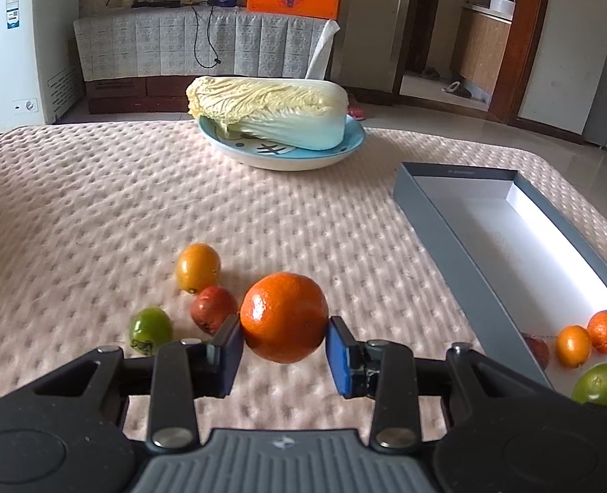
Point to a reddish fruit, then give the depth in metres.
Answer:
[213,307], 0.224 metres

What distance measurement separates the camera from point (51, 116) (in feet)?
4.599

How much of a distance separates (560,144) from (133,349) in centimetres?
310.8

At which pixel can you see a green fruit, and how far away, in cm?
(150,331), 20.7 cm

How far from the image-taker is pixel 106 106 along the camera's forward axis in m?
1.582

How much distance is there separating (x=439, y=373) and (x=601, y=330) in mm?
265

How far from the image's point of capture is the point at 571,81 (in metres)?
2.118

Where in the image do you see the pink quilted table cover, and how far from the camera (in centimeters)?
(59, 233), 28.8 centimeters

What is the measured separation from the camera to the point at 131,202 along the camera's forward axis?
1.097 ft

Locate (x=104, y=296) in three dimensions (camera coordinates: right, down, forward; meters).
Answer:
(-0.144, 0.037, 0.245)

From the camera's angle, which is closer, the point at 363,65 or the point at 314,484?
the point at 314,484

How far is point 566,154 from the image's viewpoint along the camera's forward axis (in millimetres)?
2215

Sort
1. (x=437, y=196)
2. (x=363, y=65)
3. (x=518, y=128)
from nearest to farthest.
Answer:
(x=437, y=196)
(x=363, y=65)
(x=518, y=128)

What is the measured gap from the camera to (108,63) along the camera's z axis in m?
1.447

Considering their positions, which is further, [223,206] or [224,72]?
[224,72]

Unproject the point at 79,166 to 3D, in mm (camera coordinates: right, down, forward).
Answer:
(-257, -91, 375)

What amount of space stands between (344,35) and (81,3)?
4.909 ft

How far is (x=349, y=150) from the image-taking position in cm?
40.5

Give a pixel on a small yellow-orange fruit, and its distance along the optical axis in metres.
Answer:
(198, 266), 0.248 metres

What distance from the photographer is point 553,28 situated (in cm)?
184.6

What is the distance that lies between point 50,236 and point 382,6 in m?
2.080

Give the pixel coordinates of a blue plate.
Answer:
[337,150]

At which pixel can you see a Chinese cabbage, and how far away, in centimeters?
(271, 109), 40.5 centimeters
